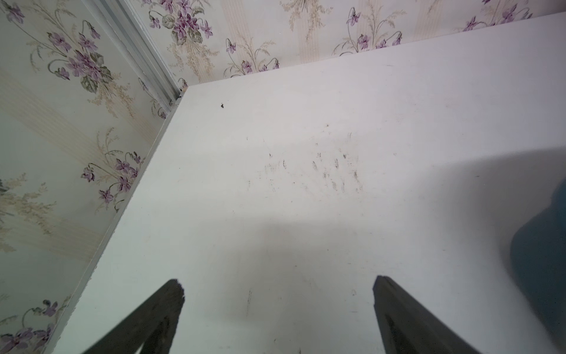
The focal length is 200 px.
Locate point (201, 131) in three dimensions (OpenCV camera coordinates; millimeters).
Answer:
(-133, -68, 336)

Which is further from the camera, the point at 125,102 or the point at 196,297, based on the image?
the point at 125,102

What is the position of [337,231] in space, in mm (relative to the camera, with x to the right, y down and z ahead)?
(54, 51, 190)

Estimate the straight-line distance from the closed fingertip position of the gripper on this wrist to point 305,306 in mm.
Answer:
86

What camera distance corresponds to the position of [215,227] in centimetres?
22.2

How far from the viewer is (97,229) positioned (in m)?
0.296

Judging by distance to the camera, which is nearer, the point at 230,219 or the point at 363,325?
the point at 363,325

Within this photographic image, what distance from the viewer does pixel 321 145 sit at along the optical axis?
257 millimetres

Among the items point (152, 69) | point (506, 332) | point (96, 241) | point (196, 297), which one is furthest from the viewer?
point (152, 69)

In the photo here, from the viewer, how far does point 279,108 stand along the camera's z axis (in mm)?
324

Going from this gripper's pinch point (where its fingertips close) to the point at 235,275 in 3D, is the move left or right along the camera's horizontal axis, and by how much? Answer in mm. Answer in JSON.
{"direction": "left", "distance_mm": 42}

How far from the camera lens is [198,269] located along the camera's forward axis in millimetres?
199

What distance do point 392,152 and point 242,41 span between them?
0.342 m

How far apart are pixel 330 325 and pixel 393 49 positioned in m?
0.410

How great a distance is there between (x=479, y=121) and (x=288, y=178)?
0.745 ft

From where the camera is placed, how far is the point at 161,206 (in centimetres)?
25.9

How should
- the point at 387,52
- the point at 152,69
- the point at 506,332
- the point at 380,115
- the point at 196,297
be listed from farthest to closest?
the point at 152,69 → the point at 387,52 → the point at 380,115 → the point at 196,297 → the point at 506,332

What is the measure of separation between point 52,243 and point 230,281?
0.812 ft

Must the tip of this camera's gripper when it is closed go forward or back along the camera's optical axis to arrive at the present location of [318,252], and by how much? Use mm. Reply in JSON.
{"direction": "forward", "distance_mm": 88}

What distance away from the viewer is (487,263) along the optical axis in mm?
152

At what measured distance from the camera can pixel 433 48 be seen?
0.329 meters

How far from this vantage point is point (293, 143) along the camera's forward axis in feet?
0.886

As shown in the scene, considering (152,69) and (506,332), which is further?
(152,69)

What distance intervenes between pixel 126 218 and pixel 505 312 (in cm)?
38.2

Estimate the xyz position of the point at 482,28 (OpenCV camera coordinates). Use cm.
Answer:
(33.8, -23.0, 33.1)

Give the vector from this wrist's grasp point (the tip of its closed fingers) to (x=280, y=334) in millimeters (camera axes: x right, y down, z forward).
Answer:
(0, 66, 59)

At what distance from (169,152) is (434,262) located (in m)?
0.362
